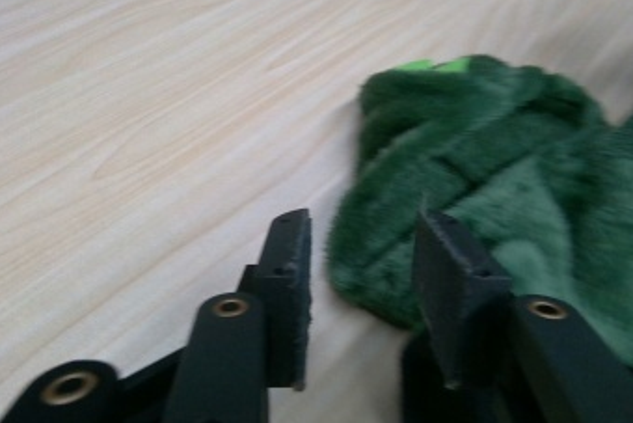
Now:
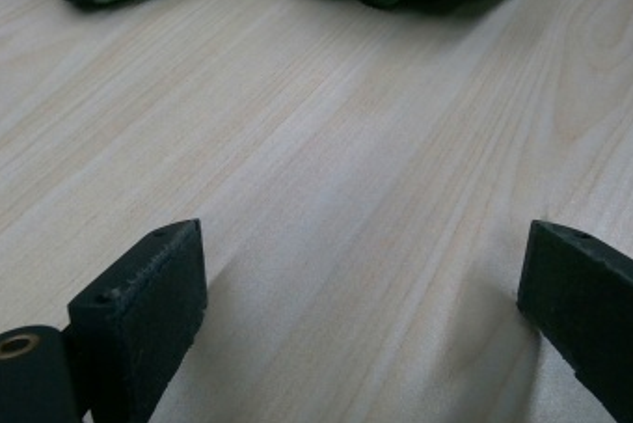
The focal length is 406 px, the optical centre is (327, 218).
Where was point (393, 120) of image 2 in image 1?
out of view
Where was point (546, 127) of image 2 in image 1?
out of view
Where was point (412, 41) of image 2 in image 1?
out of view
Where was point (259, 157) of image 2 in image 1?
out of view
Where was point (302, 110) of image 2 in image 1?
out of view
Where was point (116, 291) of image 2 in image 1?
on the gripper
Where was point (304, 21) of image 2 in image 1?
out of view
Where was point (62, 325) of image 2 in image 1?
on the gripper
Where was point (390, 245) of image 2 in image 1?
out of view
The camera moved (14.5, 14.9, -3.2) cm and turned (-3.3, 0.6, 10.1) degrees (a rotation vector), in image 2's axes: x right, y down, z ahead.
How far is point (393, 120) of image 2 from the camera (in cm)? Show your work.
Match in image 1: out of view, so can't triangulate
Depth by eye ≈ 13.1 cm
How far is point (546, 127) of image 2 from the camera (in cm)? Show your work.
Match in image 1: out of view, so can't triangulate
Depth by eye ≈ 13.0 cm
